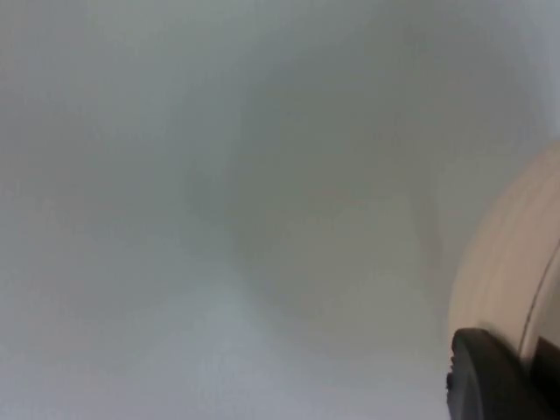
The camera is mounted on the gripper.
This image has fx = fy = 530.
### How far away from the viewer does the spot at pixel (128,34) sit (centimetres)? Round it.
16 cm

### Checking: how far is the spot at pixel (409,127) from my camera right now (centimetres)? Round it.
20 cm

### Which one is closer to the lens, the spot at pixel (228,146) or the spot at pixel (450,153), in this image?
the spot at pixel (228,146)

